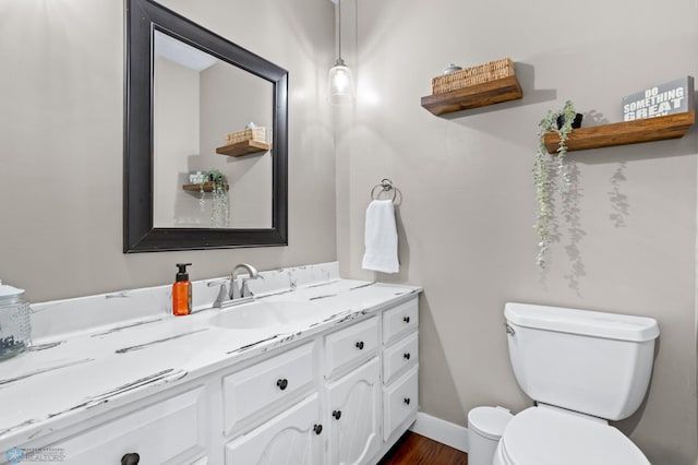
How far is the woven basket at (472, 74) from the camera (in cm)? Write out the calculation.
Opposite edges: (431, 86), (514, 65)
Real size: about 37.5 cm
Size in the image = sqrt((514 - 431)^2 + (86 - 65)^2) = 86 px
Focal length: about 350 px
Distance = focal length * real size / size in the image = 350 * 37.5 / 86 = 152.6 cm
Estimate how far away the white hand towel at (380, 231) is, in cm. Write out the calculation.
Opposite edges: (380, 199), (380, 272)
Real size: about 39.3 cm
Size in the image = 272 - 199 = 73 px
Distance = focal length * real size / size in the image = 350 * 39.3 / 73 = 188.4 cm
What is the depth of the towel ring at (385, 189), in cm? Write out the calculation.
Opposite edges: (370, 191), (398, 191)
Real size: about 15.8 cm
Size in the image = 398 - 370 = 28 px
Distance = focal length * real size / size in the image = 350 * 15.8 / 28 = 197.5 cm
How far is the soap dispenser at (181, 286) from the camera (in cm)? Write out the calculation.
Opposite edges: (182, 263), (181, 315)
Real size: about 19.5 cm
Size in the image = sqrt((182 - 181)^2 + (315 - 263)^2) = 52 px
Distance = focal length * real size / size in the image = 350 * 19.5 / 52 = 131.2 cm
